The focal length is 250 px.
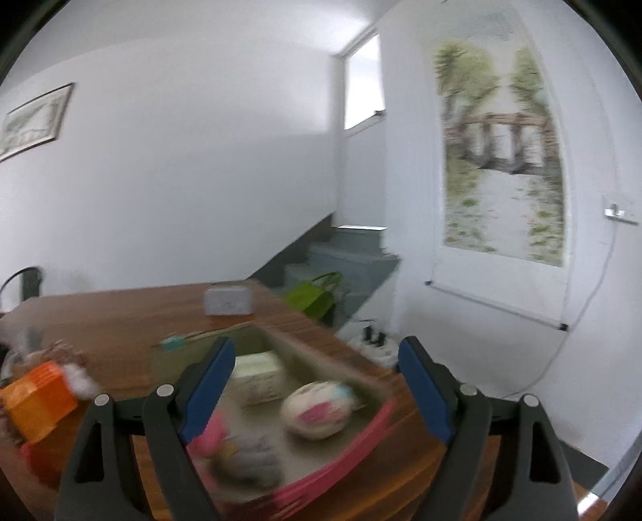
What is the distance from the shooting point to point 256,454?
0.487 feet

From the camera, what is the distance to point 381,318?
1.498 metres

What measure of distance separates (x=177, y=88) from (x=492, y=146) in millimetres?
2250

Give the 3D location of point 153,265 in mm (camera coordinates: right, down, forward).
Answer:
(-1281, -67, 1650)

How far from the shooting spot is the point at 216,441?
0.148m

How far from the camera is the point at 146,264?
1.620 meters

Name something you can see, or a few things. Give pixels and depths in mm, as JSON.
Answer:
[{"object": "pale egg-shaped toy", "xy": [316, 408], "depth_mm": 195}, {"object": "box", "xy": [257, 374], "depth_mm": 245}, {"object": "green bag", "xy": [313, 298], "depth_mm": 1288}]

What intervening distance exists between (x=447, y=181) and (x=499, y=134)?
0.384 meters

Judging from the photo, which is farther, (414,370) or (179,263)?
(179,263)

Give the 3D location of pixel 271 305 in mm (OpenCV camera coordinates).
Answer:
(-112, 81, 622)

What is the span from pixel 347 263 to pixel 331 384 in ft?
4.642

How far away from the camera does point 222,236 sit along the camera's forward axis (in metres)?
1.857

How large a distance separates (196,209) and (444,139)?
69.41 inches

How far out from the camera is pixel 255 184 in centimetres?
188.0

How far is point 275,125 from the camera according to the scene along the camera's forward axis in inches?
71.68

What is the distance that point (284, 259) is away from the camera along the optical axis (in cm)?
211.7

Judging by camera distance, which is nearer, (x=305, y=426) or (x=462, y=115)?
(x=305, y=426)

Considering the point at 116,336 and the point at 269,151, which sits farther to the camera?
the point at 269,151
